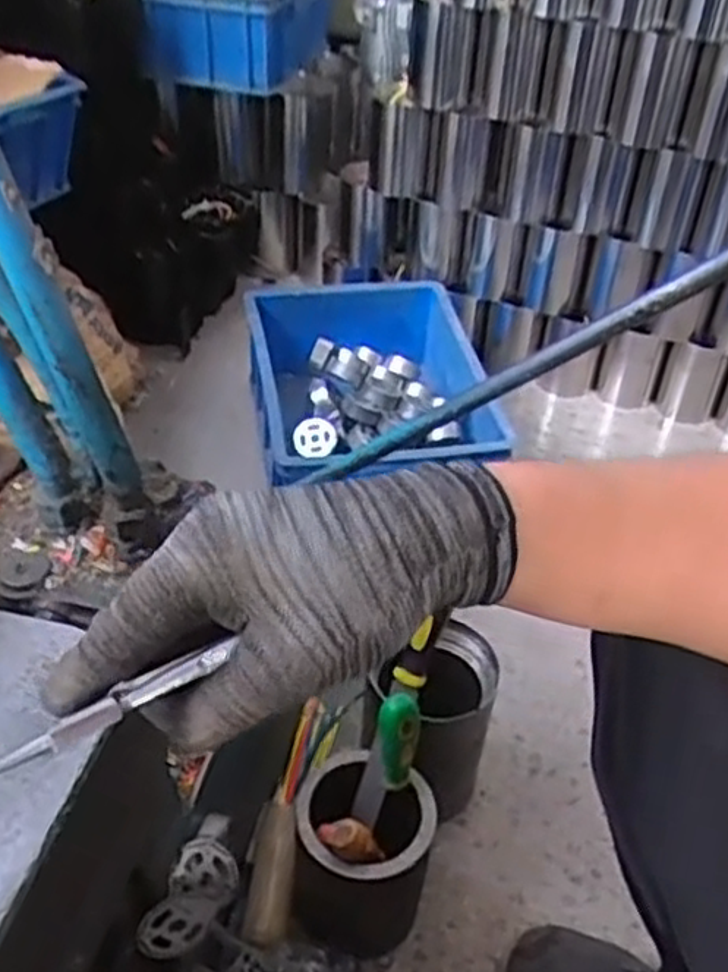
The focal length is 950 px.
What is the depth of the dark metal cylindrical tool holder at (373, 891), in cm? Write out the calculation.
Edge pixels: (362, 749), (362, 960)
Real size ≈ 17.9 cm
Size in the image = 960 − 749 = 211 px
Depth = focal length × real size ÷ size in the image = 950 × 17.9 ÷ 211 = 80.6 cm
